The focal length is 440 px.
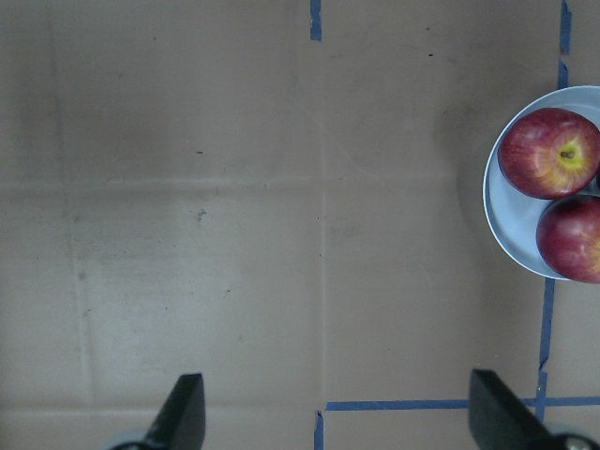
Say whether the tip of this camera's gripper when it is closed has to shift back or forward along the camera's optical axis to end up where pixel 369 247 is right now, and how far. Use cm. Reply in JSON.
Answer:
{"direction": "forward", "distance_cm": 27.8}

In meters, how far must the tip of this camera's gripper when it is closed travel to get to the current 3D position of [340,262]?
0.28

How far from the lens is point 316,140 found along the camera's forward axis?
1.383ft

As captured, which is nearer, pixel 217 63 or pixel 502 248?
pixel 217 63

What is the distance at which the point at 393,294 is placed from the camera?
1.463 ft

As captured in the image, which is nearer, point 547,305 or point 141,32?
point 141,32

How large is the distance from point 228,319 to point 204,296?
0.03 meters

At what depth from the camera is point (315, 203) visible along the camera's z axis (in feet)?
1.42

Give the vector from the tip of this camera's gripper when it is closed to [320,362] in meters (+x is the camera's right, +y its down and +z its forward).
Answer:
(0.008, 0.085, 0.296)

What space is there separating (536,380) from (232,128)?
1.345 ft

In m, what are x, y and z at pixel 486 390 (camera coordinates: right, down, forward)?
(0.056, 0.050, 0.132)

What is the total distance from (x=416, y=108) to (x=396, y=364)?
0.26m

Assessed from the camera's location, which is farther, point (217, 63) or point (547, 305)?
point (547, 305)

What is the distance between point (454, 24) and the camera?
1.333 ft

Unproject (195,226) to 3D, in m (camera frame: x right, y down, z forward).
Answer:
(-0.105, 0.000, 0.434)

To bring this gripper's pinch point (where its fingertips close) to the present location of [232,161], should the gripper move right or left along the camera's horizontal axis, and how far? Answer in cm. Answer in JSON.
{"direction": "left", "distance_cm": 8.0}

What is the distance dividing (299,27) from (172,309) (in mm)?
304

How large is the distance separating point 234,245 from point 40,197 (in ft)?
0.64

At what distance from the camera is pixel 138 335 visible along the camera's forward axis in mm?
451

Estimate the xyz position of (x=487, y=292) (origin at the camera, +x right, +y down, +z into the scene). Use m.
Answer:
(0.192, 0.068, 0.446)

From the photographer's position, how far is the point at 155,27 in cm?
40.5

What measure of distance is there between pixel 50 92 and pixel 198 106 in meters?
0.14

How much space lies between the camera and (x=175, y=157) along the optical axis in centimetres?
42.3

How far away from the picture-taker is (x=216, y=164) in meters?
0.42

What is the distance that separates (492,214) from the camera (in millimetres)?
420
